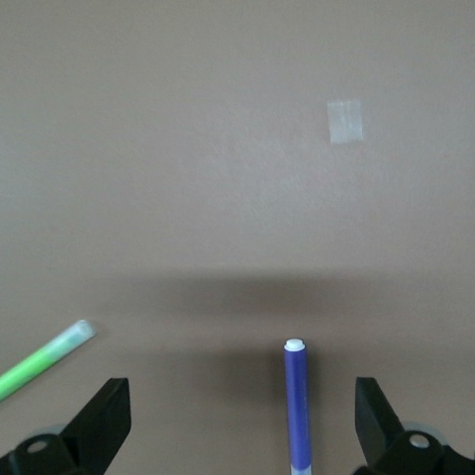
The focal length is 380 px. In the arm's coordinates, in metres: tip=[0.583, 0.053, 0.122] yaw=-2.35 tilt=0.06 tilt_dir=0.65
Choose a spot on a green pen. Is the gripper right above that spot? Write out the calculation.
Green pen: pixel (78, 333)
Spot straight below the gripper: (263, 311)
Offset right in the picture ≈ -0.143 m
Offset up in the picture ≈ -0.016 m
Picture right, in the arm's axes = (cos(yaw), sin(yaw)) = (cos(-2.35), sin(-2.35)) = (-0.703, -0.711)
Picture up, in the arm's axes = (-sin(yaw), cos(yaw)) = (0.711, -0.703)
Move = offset right × picture right + offset up × picture up = -0.143 × (-0.703, -0.711) + (-0.016) × (0.711, -0.703) = (0.089, 0.113) m
New position = tip + move = (0.583, 0.053) + (0.089, 0.113) = (0.672, 0.166) m
Distance to move = √(0.089² + 0.113²) = 0.144 m
Lined up (within 0.02 m)? 0.144 ≥ 0.02, so no
